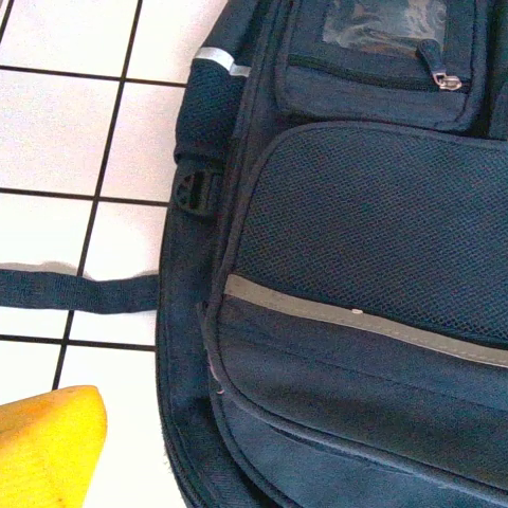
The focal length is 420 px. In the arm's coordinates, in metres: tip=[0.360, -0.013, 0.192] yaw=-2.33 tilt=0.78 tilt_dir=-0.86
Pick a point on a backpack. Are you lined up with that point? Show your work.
Backpack: pixel (402, 248)
Where the gripper would land if lowered straight down: (289, 400)
Gap right in the image ≈ 0.051 m
Gap up in the image ≈ 0.067 m
Image right, in the arm's axes = (cos(yaw), sin(yaw)) = (cos(-2.33), sin(-2.33)) = (-0.688, -0.725)
Image up, in the arm's axes = (-sin(yaw), cos(yaw)) = (0.725, -0.688)
Move = gap right × image right + gap up × image up = 0.051 × (-0.688, -0.725) + 0.067 × (0.725, -0.688) = (0.013, -0.083) m
Goal = tip + move = (0.360, -0.013) + (0.013, -0.083) = (0.373, -0.096) m
Distance to move = √(0.013² + (-0.083)²) = 0.084 m
Lined up (within 0.02 m)? 0.084 ≥ 0.02, so no
